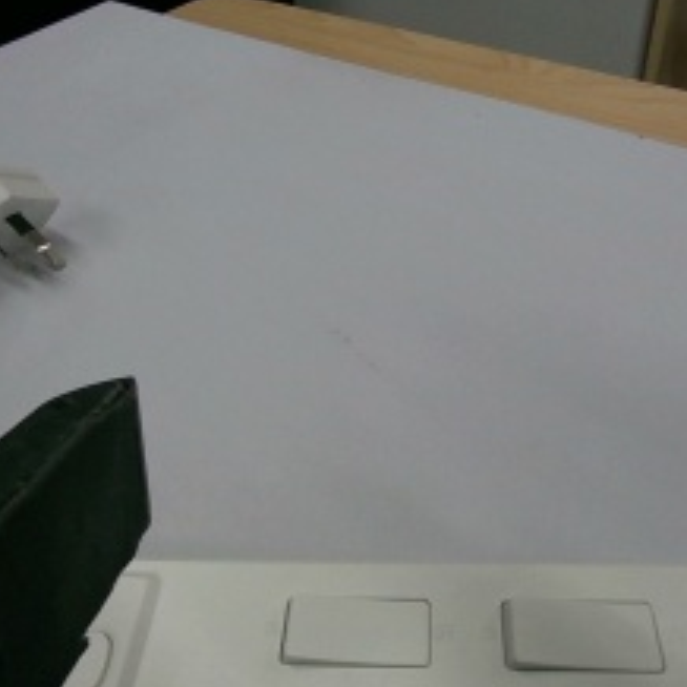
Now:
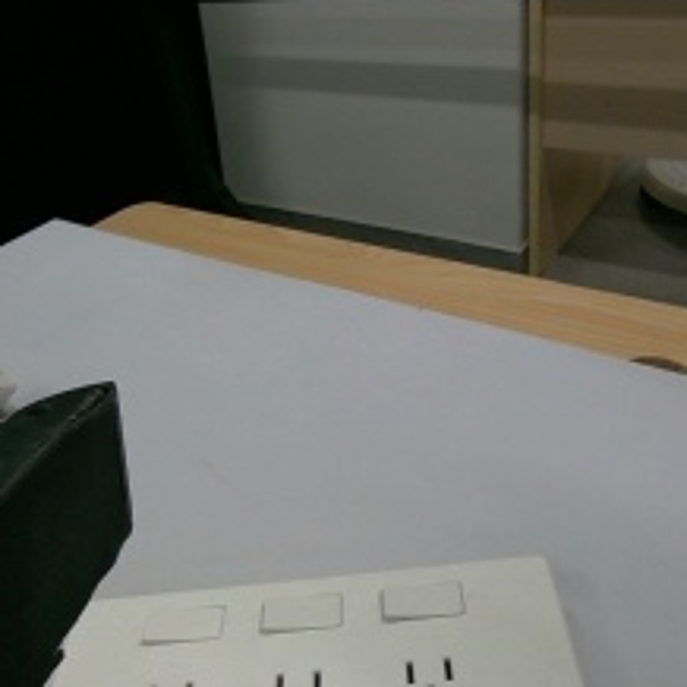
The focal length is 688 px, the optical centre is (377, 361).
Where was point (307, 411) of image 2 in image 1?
[490, 270]
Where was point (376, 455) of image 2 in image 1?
[614, 347]
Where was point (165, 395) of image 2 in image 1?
[271, 231]
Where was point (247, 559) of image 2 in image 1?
[427, 499]
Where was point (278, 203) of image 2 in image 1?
hidden
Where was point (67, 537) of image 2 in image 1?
on the gripper
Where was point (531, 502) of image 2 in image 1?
out of view
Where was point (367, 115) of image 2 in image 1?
out of view
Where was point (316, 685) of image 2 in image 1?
out of view
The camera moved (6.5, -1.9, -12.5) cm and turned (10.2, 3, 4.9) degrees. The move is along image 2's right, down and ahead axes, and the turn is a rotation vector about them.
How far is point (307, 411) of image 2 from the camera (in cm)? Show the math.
Match in image 1: (490, 270)
Lens distortion: small
Corrected for the turn = (490, 270) rotated by (-10.2, -3, -4.9) degrees = (450, 385)
Shift in x = 450 - 307 = 143 px
Pixels from centre = 450 - 377 = 73 px
Depth = (focal length × move right - pixels from centre × move ahead) / shift = (688 × 6.5 - 73 × (-12.5)) / 143 = (4472 - (-912.5)) / 143 = 5384.5 / 143 = 37.7 cm
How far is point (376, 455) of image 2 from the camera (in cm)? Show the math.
Match in image 1: (614, 347)
Lens distortion: small
Corrected for the turn = (614, 347) rotated by (-10.2, -3, -4.9) degrees = (580, 451)
Shift in x = 580 - 376 = 204 px
Pixels from centre = 580 - 377 = 203 px
Depth = (focal length × move right - pixels from centre × move ahead) / shift = (688 × 6.5 - 203 × (-12.5)) / 204 = (4472 - (-2537.5)) / 204 = 7009.5 / 204 = 34.4 cm
